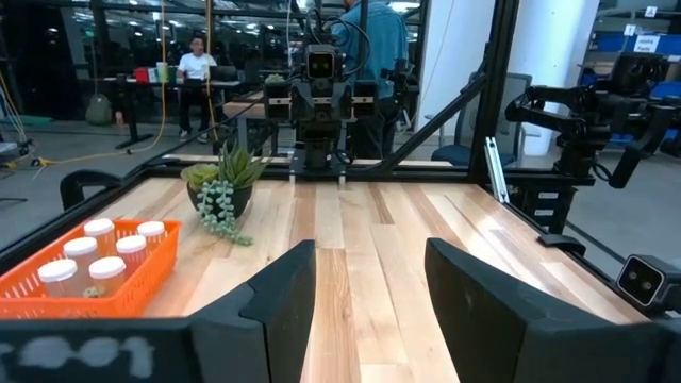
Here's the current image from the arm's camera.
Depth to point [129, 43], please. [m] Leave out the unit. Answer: 3.565
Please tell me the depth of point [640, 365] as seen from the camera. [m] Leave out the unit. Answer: 0.037
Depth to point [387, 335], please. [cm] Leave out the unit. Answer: 33.2
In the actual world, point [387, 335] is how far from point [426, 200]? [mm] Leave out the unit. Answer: 387
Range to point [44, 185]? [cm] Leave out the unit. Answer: 270.6
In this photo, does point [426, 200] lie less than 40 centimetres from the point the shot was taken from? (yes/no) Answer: No
